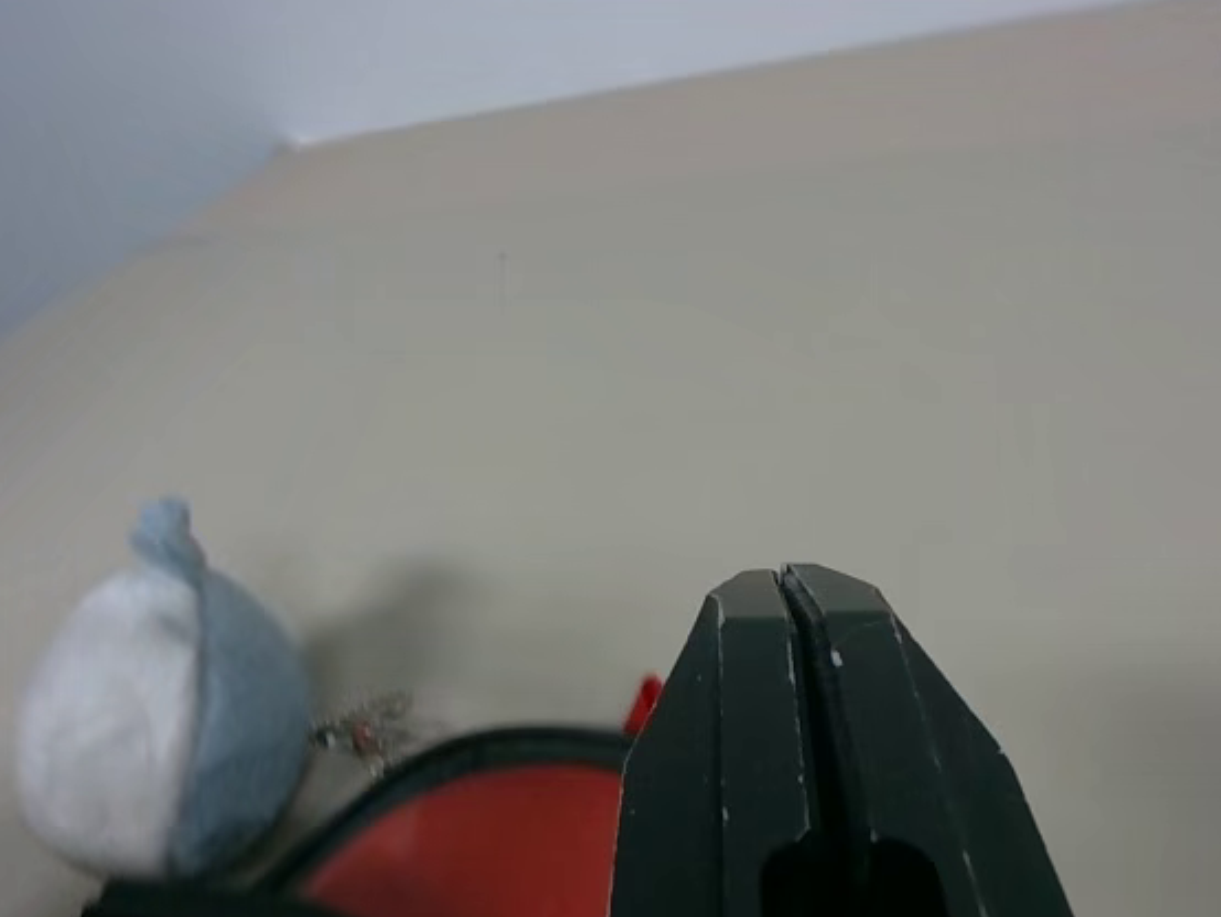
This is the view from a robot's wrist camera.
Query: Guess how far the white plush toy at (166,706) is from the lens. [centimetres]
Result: The depth is 22.1cm.
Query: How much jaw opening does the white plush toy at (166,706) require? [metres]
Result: Roughly 0.074m.
